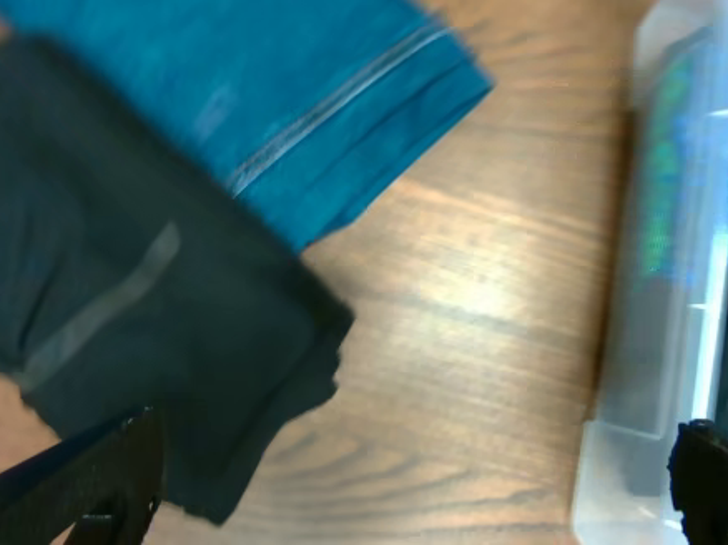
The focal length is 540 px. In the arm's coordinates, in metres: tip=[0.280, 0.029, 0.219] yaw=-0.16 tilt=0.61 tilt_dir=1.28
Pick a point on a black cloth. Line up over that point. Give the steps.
Black cloth: pixel (82, 261)
Going straight down, the gripper lands at: (384, 360)
Offset right in the image ~ -0.157 m
Offset up in the image ~ 0.051 m
Image right, in the arm's axes = (cos(yaw), sin(yaw)) = (cos(-0.16), sin(-0.16)) = (0.987, -0.159)
Image up, in the arm's axes = (-sin(yaw), cos(yaw)) = (0.159, 0.987)
Move = offset right * image right + offset up * image up = -0.157 * (0.987, -0.159) + 0.051 * (0.159, 0.987) = (-0.147, 0.075) m
New position = tip + move = (0.280, 0.029) + (-0.147, 0.075) = (0.133, 0.104) m
Distance to move = sqrt((-0.147)**2 + 0.075**2) = 0.165 m
Already lined up (within 0.02 m)? 0.165 >= 0.02, so no
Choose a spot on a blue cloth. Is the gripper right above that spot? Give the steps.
Blue cloth: pixel (263, 47)
Going straight down, the gripper lands at: (384, 360)
Offset right in the image ~ -0.070 m
Offset up in the image ~ 0.169 m
Image right, in the arm's axes = (cos(yaw), sin(yaw)) = (cos(-0.16), sin(-0.16)) = (0.987, -0.159)
Image up, in the arm's axes = (-sin(yaw), cos(yaw)) = (0.159, 0.987)
Move = offset right * image right + offset up * image up = -0.070 * (0.987, -0.159) + 0.169 * (0.159, 0.987) = (-0.042, 0.178) m
New position = tip + move = (0.280, 0.029) + (-0.042, 0.178) = (0.238, 0.207) m
Distance to move = sqrt((-0.042)**2 + 0.178**2) = 0.183 m
Lined up (within 0.02 m)? 0.183 >= 0.02, so no
